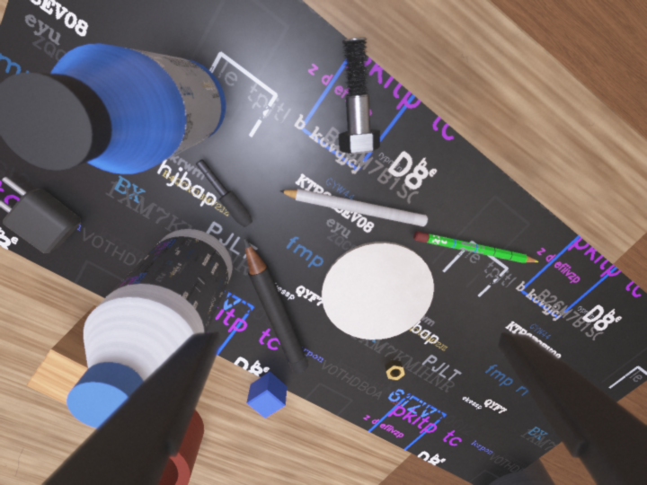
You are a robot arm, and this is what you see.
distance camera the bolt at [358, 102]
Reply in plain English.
The distance between the camera and the bolt at [358, 102] comes out to 0.233 m.
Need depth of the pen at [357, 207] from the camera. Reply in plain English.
The pen at [357, 207] is at a depth of 0.274 m.
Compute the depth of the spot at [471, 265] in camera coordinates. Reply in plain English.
The estimated depth of the spot at [471, 265] from the camera is 0.307 m.
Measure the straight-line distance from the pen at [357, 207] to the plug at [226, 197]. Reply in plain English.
Taking depth into account, the pen at [357, 207] and the plug at [226, 197] are 0.097 m apart.
